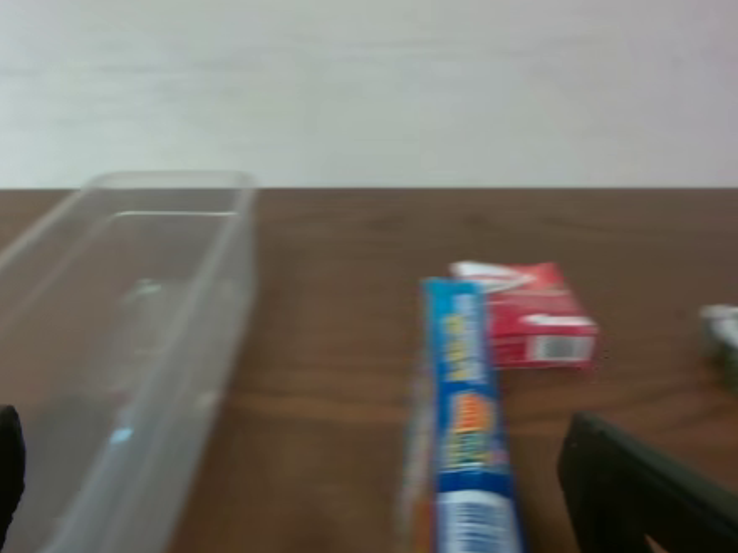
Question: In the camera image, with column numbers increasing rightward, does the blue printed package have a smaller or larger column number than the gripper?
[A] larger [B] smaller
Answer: A

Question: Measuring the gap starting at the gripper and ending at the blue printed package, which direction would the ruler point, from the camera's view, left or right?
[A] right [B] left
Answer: A

